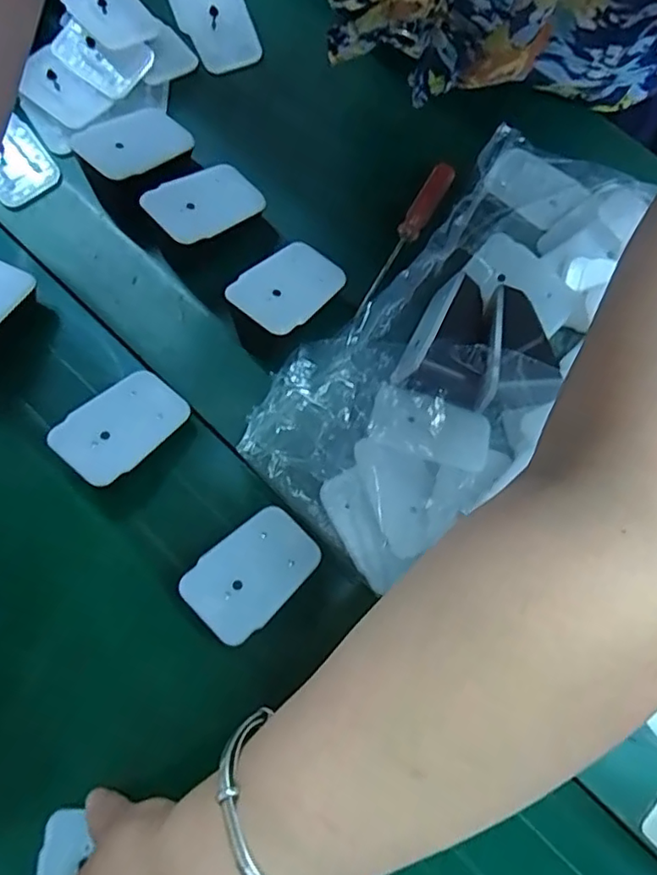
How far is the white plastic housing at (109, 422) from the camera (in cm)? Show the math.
Endpoints: (70, 468), (166, 385)
True size ≈ 7.0 cm
Apparent size = √((166 − 70)² + (468 − 385)²) = 127 px
Focal length ≈ 570 px
Depth = focal length × true size ÷ apparent size = 570 × 7.0 ÷ 127 = 31.4 cm
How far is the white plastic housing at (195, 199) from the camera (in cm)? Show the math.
Endpoints: (159, 226), (248, 181)
True size ≈ 6.1 cm
Apparent size = √((248 − 159)² + (226 − 181)²) = 100 px
Depth = focal length × true size ÷ apparent size = 570 × 6.1 ÷ 100 = 34.8 cm
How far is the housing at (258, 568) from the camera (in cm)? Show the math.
Endpoints: (201, 620), (299, 526)
True size ≈ 7.1 cm
Apparent size = √((299 − 201)² + (620 − 526)²) = 136 px
Depth = focal length × true size ÷ apparent size = 570 × 7.1 ÷ 136 = 29.8 cm
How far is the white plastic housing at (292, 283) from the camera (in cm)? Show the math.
Endpoints: (251, 320), (321, 253)
True size ≈ 5.6 cm
Apparent size = √((321 − 251)² + (320 − 253)²) = 97 px
Depth = focal length × true size ÷ apparent size = 570 × 5.6 ÷ 97 = 32.9 cm
